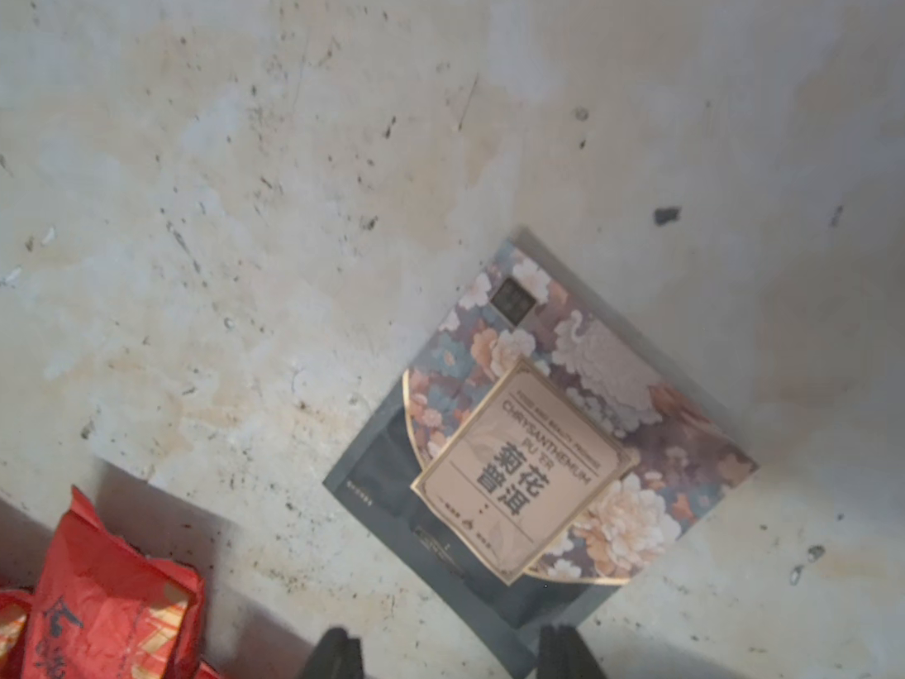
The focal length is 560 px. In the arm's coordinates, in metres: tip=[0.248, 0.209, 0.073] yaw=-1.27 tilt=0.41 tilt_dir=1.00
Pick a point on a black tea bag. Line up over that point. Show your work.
Black tea bag: at (537, 456)
Where the gripper would land: (514, 486)
Offset right in the picture ≈ 0.006 m
Offset up in the picture ≈ 0.009 m
Picture right, in the arm's axes = (cos(yaw), sin(yaw)) = (cos(-1.27), sin(-1.27)) = (0.296, -0.955)
Picture up, in the arm's axes = (-sin(yaw), cos(yaw)) = (0.955, 0.296)
Move = offset right · picture right + offset up · picture up = 0.006 · (0.296, -0.955) + 0.009 · (0.955, 0.296) = (0.010, -0.003) m
Goal = tip + move = (0.248, 0.209) + (0.010, -0.003) = (0.258, 0.206) m
Length of the move = √(0.010² + (-0.003)²) = 0.010 m
Lined up already (within 0.02 m)? 0.010 < 0.02, so yes
